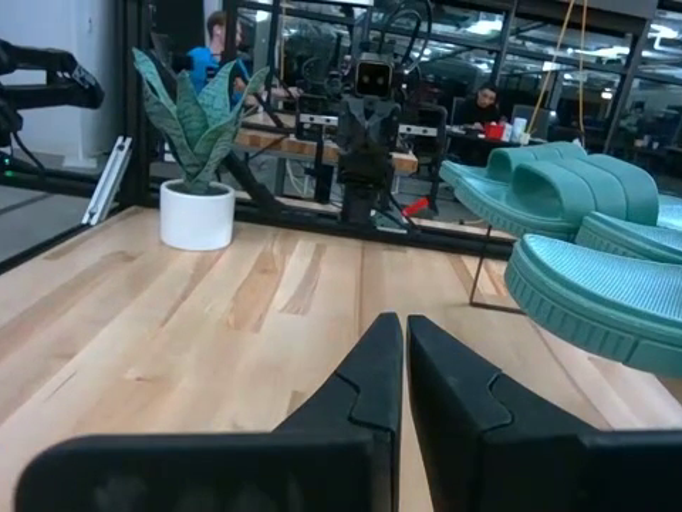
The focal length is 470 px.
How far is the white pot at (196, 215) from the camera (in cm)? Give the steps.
Physical size: about 9.2 cm
Edge pixels: (160, 212), (232, 219)
Size in pixels = sqrt((232 - 160)^2 + (219 - 212)^2) = 72 px
Depth = focal length * physical size / size in pixels = 470 * 9.2 / 72 = 60.1 cm
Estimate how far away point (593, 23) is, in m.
4.133
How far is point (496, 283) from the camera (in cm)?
67.3
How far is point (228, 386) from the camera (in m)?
0.370
